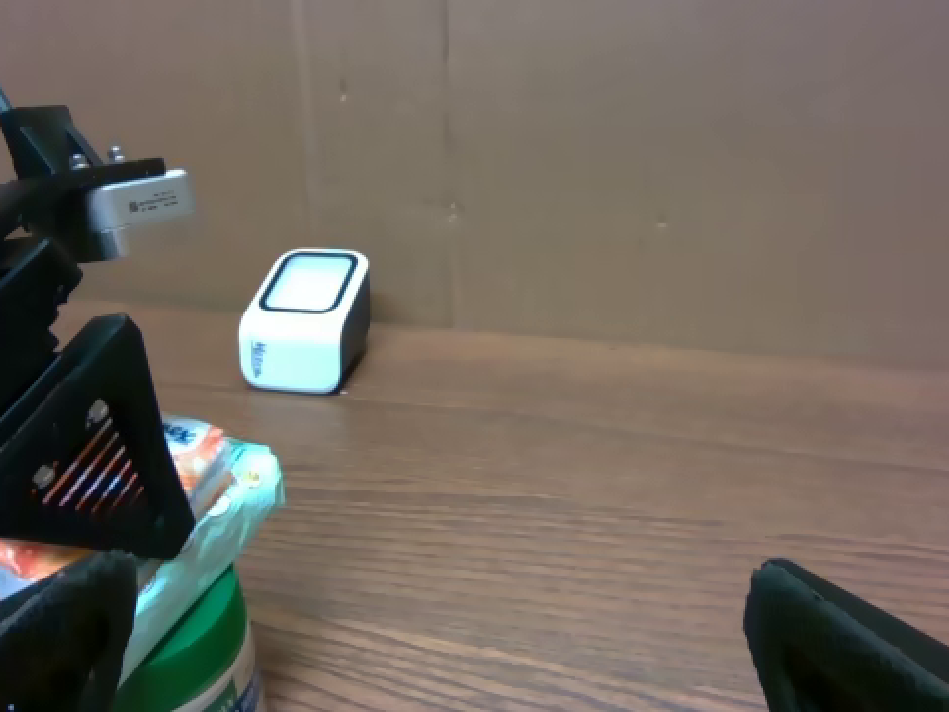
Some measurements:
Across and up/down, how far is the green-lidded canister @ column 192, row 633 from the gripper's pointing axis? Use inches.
It's 3.3 inches to the left and 3.9 inches down in the gripper's frame.

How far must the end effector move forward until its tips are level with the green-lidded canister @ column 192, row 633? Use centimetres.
Approx. 8.0 centimetres.

